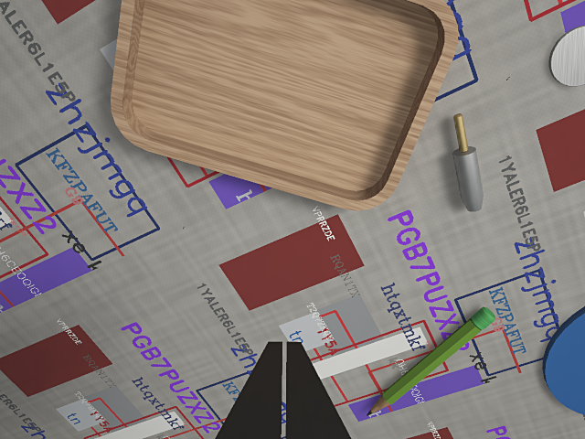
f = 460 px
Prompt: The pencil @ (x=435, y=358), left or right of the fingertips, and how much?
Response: 8.7 centimetres right

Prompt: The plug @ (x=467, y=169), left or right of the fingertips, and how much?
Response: 8.5 centimetres right

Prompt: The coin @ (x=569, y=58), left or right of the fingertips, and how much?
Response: 12.3 centimetres right

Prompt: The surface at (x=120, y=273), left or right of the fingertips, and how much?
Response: 9.6 centimetres left

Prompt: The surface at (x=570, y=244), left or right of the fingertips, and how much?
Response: 14.9 centimetres right

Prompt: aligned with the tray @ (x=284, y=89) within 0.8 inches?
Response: no

